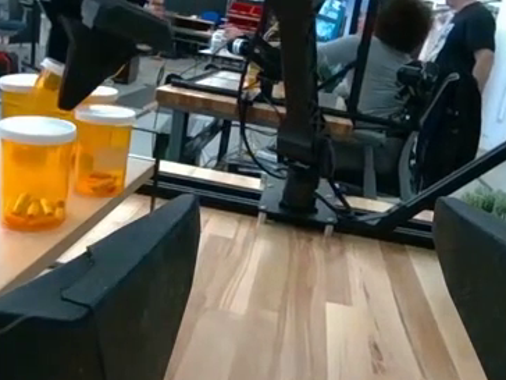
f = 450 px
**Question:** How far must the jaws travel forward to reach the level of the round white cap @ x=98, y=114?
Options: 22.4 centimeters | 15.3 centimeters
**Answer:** 22.4 centimeters

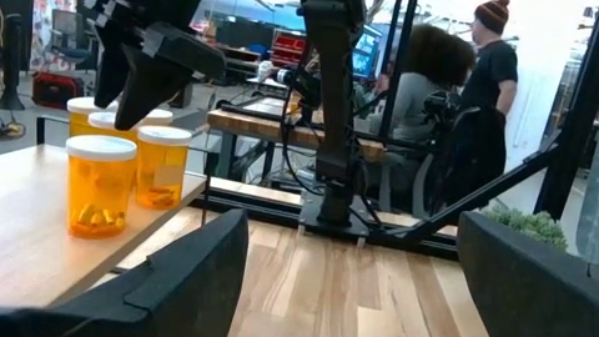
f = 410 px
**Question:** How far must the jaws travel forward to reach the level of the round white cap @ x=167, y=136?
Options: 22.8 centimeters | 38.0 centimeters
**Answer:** 22.8 centimeters

